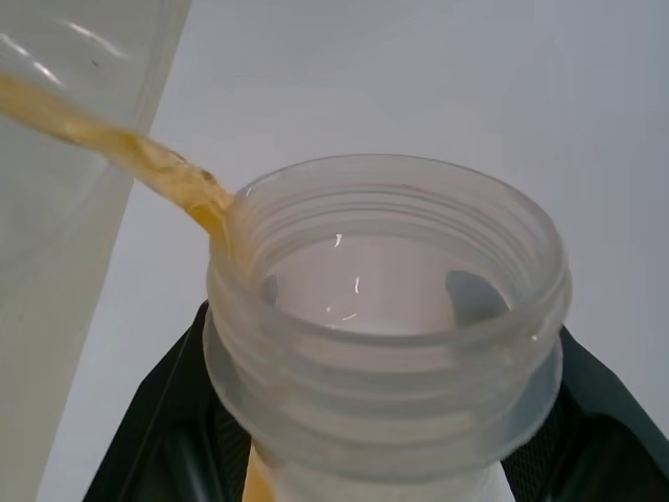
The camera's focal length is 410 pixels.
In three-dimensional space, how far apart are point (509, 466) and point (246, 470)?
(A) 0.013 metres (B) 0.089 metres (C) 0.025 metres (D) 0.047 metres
(D)
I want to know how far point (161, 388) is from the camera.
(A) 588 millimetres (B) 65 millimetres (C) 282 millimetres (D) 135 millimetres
(B)
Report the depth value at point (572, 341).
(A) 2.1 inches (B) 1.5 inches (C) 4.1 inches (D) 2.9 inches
(D)
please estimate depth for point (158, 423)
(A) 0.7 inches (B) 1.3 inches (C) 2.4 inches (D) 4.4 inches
(C)
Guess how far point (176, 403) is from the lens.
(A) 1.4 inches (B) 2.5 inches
(B)
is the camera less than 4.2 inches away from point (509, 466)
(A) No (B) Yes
(B)
